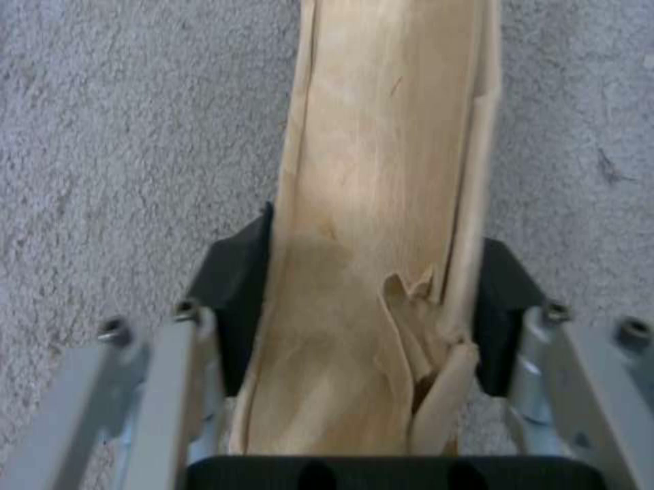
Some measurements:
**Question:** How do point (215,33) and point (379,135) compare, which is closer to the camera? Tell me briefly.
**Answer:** Looking at point (215,33) and point (379,135), the camera sits closer to point (379,135).

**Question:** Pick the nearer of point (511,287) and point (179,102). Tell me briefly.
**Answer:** Between point (511,287) and point (179,102), the one closer to the camera is point (511,287).

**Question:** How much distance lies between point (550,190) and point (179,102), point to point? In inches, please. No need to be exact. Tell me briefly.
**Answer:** The straight-line distance between point (550,190) and point (179,102) is 6 inches.

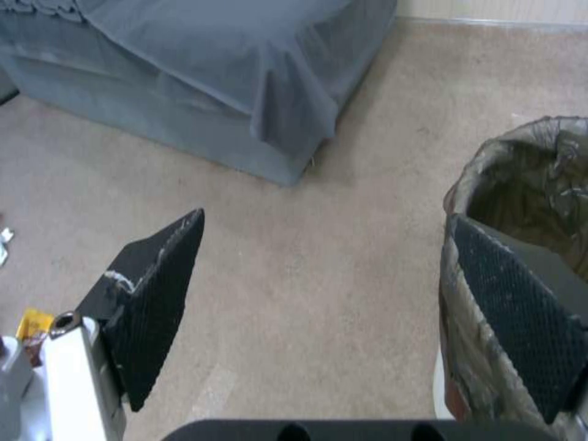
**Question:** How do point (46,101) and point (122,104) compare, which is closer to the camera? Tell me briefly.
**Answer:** Looking at point (46,101) and point (122,104), the camera sits closer to point (122,104).

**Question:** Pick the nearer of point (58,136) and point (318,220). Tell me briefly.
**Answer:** Between point (58,136) and point (318,220), the one closer to the camera is point (318,220).

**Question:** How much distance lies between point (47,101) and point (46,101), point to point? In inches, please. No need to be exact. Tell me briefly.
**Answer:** The straight-line distance between point (47,101) and point (46,101) is 1 inch.

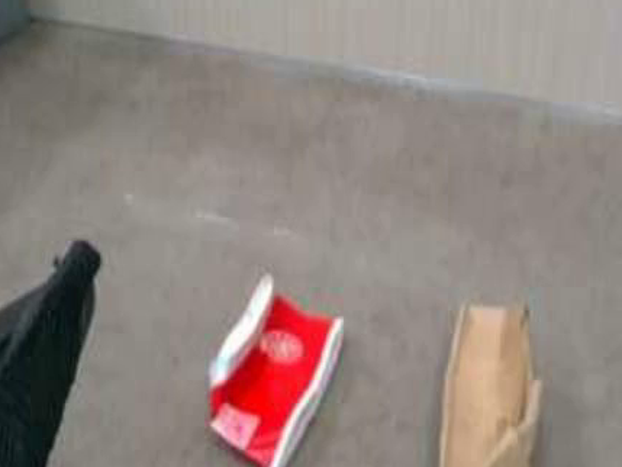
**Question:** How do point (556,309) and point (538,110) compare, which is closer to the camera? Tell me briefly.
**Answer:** Looking at point (556,309) and point (538,110), the camera sits closer to point (556,309).

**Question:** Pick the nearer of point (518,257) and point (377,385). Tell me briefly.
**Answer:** Between point (518,257) and point (377,385), the one closer to the camera is point (377,385).

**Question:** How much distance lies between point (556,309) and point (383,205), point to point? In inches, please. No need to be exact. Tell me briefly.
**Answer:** The straight-line distance between point (556,309) and point (383,205) is 10 inches.

